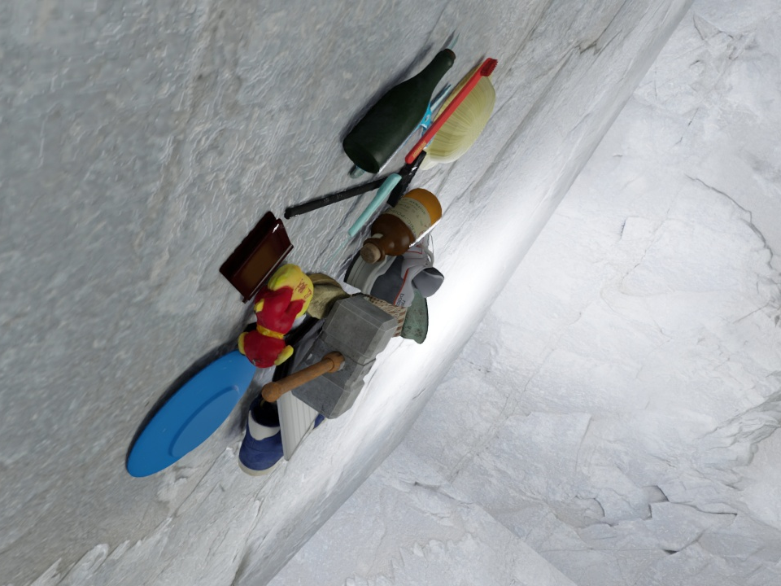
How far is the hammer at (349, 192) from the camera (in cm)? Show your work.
Edge pixels: (284, 217), (424, 158)
Actual size across the line of sight ≈ 19.7 cm
Apparent size = √((424 − 284)² + (217 − 158)²) = 152 px
Focal length ≈ 750 px
Distance = focal length × actual size ÷ apparent size = 750 × 19.7 ÷ 152 = 97.2 cm
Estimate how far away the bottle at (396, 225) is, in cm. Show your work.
Edge pixels: (362, 258), (436, 197)
Actual size across the line of sight ≈ 14.6 cm
Apparent size = √((436 − 362)² + (258 − 197)²) = 96 px
Distance = focal length × actual size ÷ apparent size = 750 × 14.6 ÷ 96 = 114.1 cm
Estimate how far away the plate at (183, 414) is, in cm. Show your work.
Edge pixels: (247, 358), (130, 475)
Actual size across the line of sight ≈ 21.7 cm
Apparent size = √((247 − 130)² + (475 − 358)²) = 165 px
Distance = focal length × actual size ÷ apparent size = 750 × 21.7 ÷ 165 = 98.6 cm
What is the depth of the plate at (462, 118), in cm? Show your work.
Edge pixels: (483, 76), (425, 170)
Actual size across the line of sight ≈ 16.7 cm
Apparent size = √((483 − 425)² + (170 − 76)²) = 110 px
Distance = focal length × actual size ÷ apparent size = 750 × 16.7 ÷ 110 = 113.9 cm
